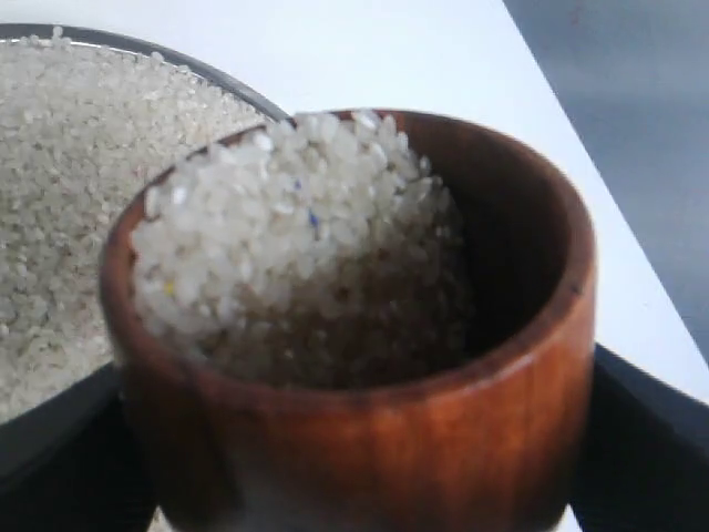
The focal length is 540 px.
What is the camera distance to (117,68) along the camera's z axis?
0.202 metres

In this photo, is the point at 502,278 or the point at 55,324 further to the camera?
the point at 55,324

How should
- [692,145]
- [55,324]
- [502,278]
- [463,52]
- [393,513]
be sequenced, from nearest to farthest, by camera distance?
[393,513], [502,278], [55,324], [463,52], [692,145]

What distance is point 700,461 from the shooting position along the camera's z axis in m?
0.067

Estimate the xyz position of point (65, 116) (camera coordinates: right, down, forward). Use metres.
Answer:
(-0.094, -0.041, 0.180)

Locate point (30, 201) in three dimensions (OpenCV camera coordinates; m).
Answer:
(-0.098, -0.013, 0.167)

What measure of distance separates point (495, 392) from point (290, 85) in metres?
0.264

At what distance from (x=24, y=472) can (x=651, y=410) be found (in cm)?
8.2

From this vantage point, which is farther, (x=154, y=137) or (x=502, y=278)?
(x=154, y=137)

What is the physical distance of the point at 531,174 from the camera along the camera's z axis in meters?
0.094

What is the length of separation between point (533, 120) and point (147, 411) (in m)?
0.374

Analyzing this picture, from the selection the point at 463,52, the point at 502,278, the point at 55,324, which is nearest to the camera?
the point at 502,278

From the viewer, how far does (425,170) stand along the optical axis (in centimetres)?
10.8

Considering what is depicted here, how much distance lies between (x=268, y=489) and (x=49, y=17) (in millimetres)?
256

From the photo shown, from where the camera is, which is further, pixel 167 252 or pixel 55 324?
pixel 55 324

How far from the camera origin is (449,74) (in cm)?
36.6

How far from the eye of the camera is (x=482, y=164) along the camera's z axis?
104 mm

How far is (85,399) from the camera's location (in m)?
0.084

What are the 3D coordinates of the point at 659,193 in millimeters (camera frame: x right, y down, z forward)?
(330, -54, 596)

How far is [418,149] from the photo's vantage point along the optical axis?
0.368ft

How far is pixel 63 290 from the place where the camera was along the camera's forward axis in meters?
0.173

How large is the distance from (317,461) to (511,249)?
0.196 feet

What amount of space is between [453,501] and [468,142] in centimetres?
6.4
